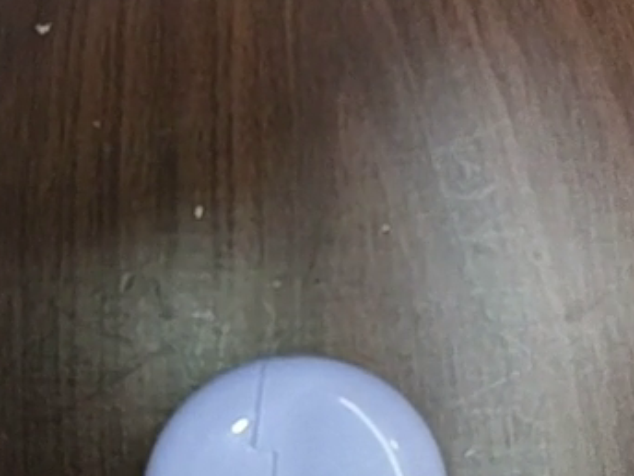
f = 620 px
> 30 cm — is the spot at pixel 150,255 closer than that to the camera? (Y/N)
Y.
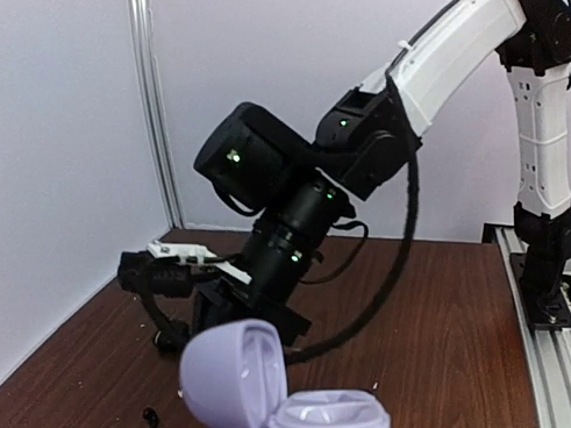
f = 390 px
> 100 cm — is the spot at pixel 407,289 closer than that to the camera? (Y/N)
Y.
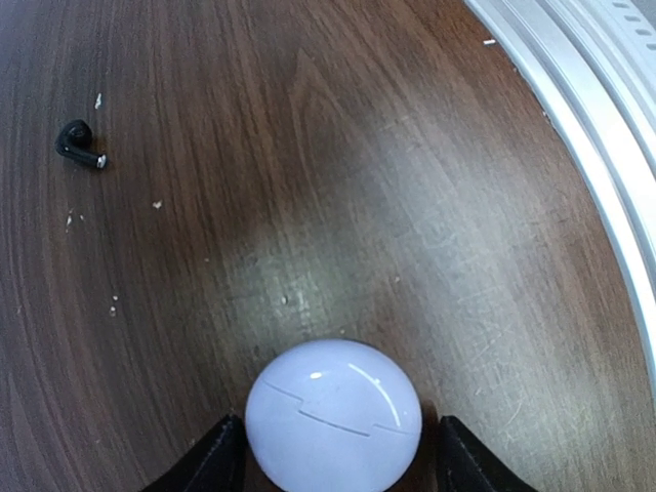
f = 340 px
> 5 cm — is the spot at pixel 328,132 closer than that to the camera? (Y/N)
N.
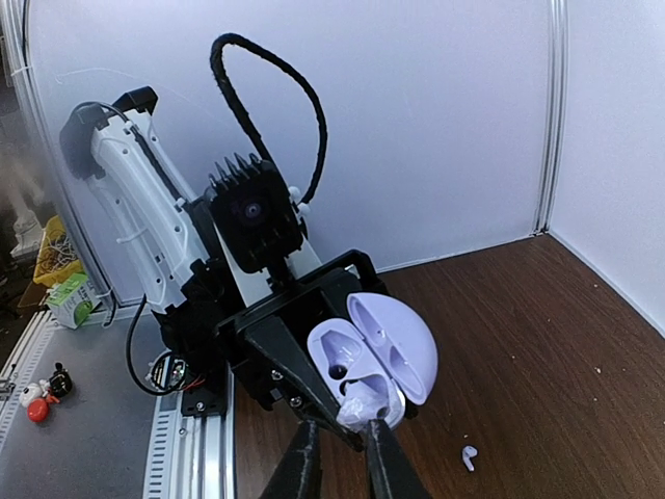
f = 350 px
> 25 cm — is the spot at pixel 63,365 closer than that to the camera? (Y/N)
N.
